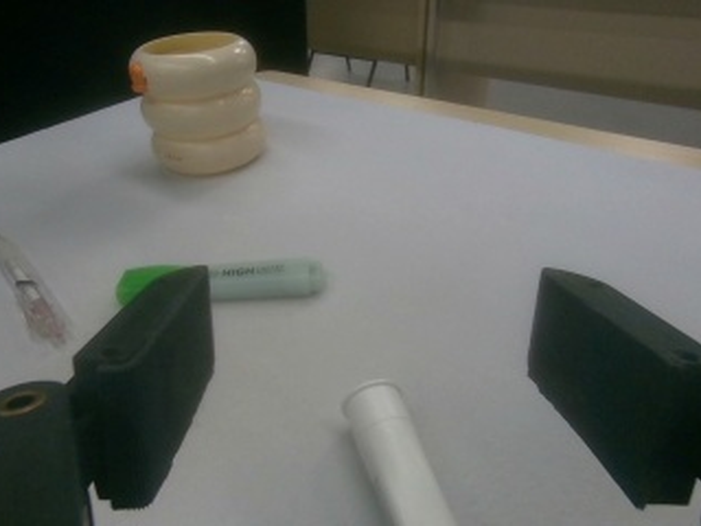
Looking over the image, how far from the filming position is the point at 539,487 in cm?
18.8

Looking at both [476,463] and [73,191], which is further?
[73,191]

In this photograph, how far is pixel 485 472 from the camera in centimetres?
19.3

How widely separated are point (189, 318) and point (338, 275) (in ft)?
0.696

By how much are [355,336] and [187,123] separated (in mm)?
235

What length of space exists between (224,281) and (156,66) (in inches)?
7.50

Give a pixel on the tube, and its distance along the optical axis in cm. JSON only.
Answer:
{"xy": [401, 461], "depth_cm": 17.1}

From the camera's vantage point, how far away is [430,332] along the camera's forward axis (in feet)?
0.840

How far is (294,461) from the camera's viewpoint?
0.649 feet

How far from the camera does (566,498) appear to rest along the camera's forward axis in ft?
0.607

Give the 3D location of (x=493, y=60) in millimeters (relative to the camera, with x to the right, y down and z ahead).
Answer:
(512, -725, 1723)

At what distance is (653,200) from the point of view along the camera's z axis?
35.8 cm

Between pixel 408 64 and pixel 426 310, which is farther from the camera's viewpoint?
pixel 408 64

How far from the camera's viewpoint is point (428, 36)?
1.773 m

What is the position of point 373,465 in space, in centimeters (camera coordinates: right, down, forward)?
(0.8, 7.5, 17.6)

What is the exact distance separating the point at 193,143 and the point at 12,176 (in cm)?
18.4

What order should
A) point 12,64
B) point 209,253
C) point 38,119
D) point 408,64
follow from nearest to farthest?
point 209,253
point 12,64
point 38,119
point 408,64

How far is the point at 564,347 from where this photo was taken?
0.281 feet
